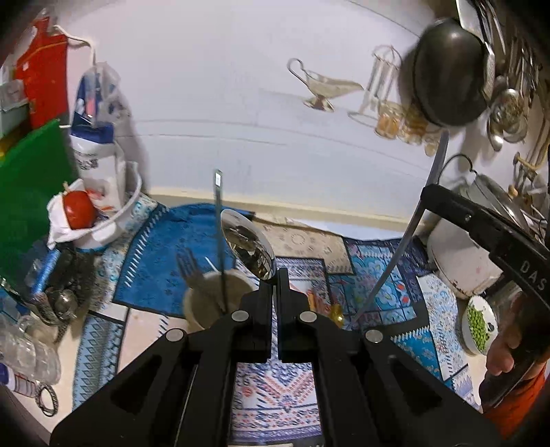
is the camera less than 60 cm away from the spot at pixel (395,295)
yes
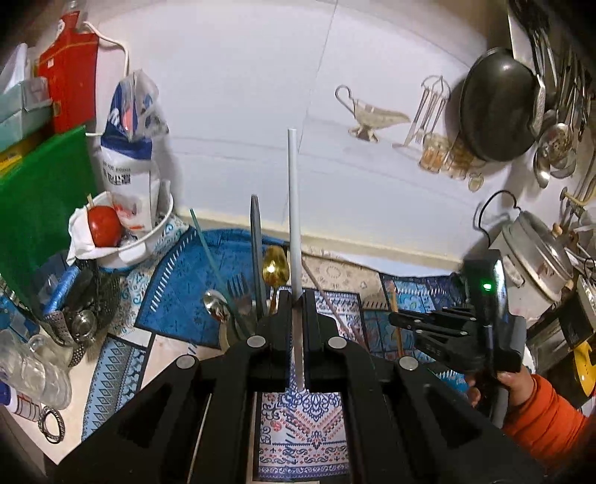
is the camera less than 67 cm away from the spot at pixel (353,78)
yes
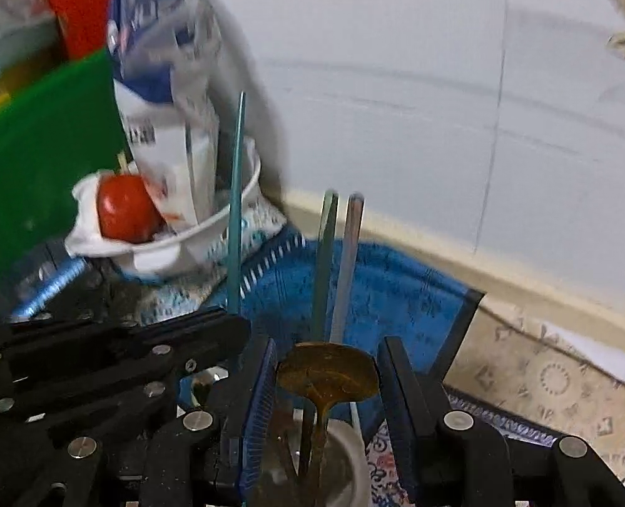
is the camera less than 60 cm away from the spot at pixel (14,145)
yes
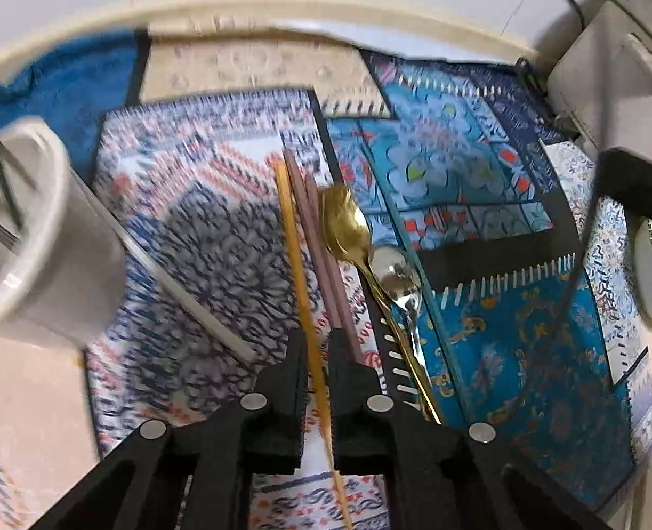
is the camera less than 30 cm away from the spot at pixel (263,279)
yes
